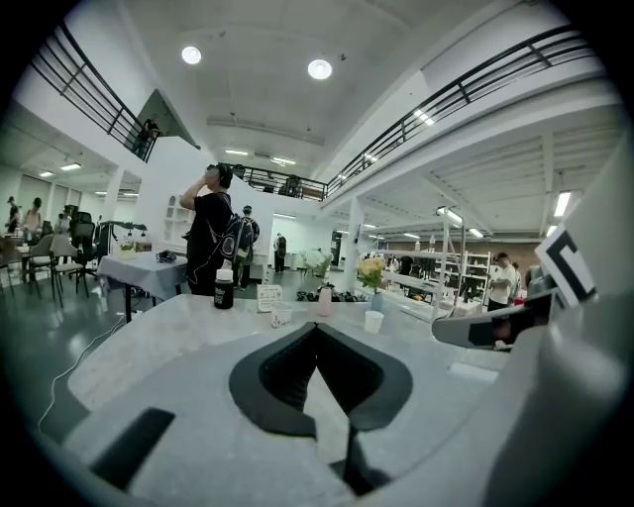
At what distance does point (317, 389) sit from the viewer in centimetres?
24.9

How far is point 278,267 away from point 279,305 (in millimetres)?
4739

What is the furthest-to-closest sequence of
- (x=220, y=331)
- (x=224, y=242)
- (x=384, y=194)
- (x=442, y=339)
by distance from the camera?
1. (x=384, y=194)
2. (x=224, y=242)
3. (x=220, y=331)
4. (x=442, y=339)

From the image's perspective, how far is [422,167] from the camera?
1.762 meters

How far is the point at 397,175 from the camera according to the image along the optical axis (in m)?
2.156

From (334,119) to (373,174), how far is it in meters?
3.451

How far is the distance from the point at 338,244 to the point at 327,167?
3142 mm

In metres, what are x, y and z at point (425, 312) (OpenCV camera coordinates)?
(1.494, 0.861, 1.722)

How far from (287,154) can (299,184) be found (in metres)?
1.597

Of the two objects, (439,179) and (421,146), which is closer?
(421,146)

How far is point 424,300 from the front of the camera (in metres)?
2.705

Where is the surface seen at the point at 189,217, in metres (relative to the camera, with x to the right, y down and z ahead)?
(-2.996, -0.777, 2.862)

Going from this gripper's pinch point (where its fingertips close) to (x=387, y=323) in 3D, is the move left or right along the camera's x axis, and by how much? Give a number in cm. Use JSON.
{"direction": "right", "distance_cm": 31.4}

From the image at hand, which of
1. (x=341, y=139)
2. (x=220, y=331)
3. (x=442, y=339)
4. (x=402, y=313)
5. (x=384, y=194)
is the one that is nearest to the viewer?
(x=442, y=339)

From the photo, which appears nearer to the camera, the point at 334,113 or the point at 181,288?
the point at 181,288

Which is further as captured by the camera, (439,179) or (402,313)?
(439,179)

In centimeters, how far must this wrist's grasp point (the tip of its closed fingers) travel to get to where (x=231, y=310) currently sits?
59.1

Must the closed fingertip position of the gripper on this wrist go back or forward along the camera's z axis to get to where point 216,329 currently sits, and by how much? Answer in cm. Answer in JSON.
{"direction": "forward", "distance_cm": 28.3}

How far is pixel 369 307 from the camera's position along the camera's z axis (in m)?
0.803

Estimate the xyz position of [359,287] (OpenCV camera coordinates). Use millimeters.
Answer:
(980, 877, 3383)

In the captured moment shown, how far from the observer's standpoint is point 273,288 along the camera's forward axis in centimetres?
64.1

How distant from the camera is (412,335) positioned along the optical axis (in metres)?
0.498

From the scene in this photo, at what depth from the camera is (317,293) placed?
297.2cm

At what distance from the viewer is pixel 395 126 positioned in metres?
2.270

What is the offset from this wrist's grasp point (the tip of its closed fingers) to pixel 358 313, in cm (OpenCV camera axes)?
(19.8, 26.6, 60.0)

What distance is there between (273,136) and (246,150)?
1.271 metres

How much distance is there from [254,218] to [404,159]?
3395mm
